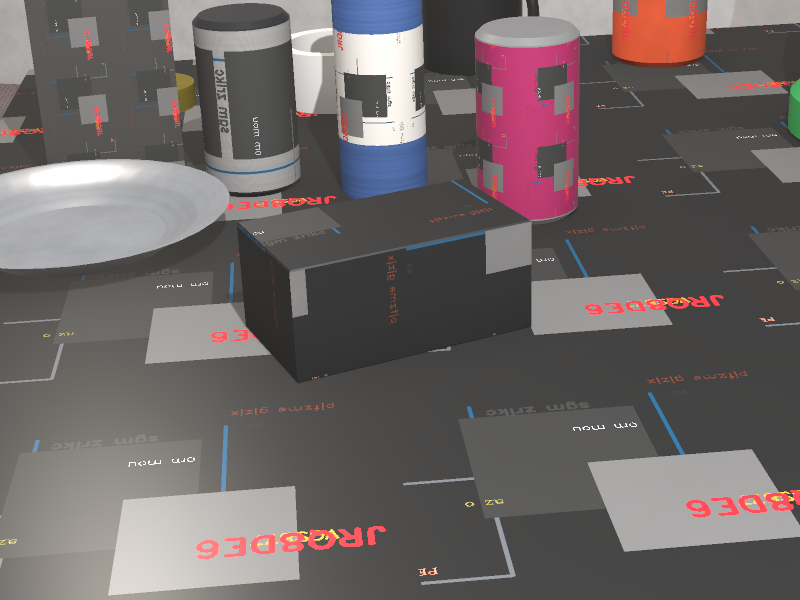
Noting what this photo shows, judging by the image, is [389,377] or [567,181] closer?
[389,377]

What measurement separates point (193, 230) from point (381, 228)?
0.17m

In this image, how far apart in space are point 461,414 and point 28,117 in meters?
0.64

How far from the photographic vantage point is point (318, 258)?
0.72 meters

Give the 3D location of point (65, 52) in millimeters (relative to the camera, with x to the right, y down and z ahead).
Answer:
(-232, -172, 999)

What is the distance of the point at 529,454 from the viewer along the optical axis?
662 mm

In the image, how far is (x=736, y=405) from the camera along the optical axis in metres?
0.70

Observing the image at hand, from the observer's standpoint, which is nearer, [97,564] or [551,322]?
[97,564]

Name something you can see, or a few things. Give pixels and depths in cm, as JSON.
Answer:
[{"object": "box", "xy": [385, 277], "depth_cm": 73.5}]

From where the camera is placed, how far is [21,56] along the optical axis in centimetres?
444.4

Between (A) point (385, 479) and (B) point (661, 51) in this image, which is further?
(B) point (661, 51)

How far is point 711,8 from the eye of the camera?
383.0 cm

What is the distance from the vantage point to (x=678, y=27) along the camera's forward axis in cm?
124.3

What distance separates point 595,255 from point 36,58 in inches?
16.27

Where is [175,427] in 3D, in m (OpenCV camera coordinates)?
(-0.109, 0.062, 0.699)

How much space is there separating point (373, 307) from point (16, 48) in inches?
155.75

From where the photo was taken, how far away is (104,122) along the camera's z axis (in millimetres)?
1025

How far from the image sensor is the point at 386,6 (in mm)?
925
